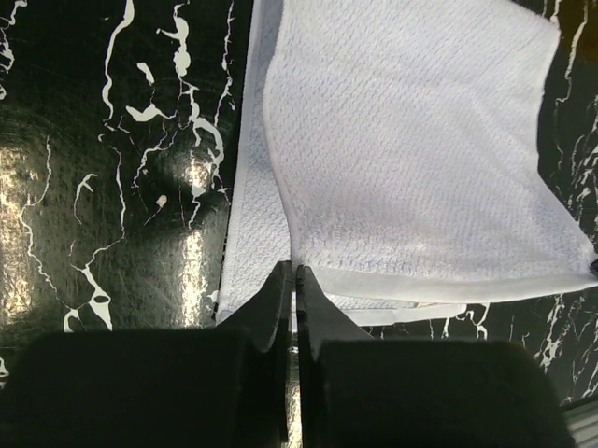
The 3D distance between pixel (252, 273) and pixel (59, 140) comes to 13.1 cm.
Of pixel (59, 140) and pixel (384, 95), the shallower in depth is pixel (59, 140).
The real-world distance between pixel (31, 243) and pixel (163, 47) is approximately 12.2 cm.
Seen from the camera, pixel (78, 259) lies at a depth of 19.6 cm.
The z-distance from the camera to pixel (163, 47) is 18.9 cm.
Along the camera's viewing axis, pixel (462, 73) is 23.7 cm out.
